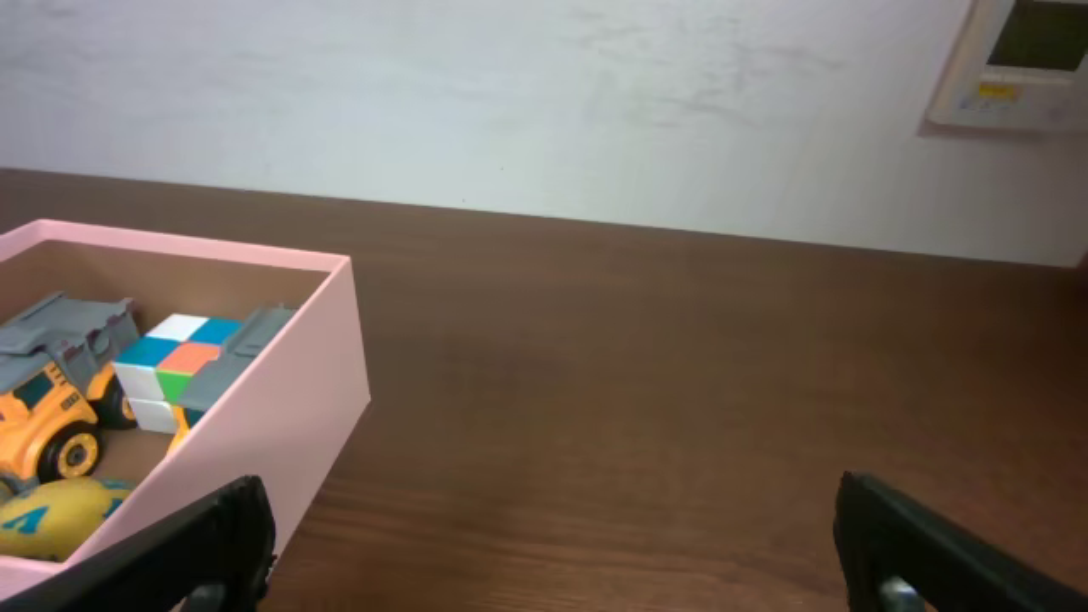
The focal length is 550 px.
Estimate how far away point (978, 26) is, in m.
0.494
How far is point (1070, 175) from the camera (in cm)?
55.5
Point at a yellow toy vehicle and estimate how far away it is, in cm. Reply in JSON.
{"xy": [62, 340], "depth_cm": 27.5}
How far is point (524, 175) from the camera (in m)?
0.600
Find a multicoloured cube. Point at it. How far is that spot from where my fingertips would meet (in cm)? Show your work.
Where the fingertips would meet: pixel (538, 506), depth ≈ 9.5 cm
Multicoloured cube: pixel (179, 347), depth ≈ 30.2 cm
Forward = object depth - fingertip depth = 30.2 - 9.5 = 20.7 cm
Right of the fingertips ≈ -19.8 cm
Down from the fingertips ≈ -1.1 cm
Total distance = sqrt(forward^2 + right^2 + down^2) = sqrt(20.7^2 + (-19.8)^2 + (-1.1)^2) = 28.7 cm
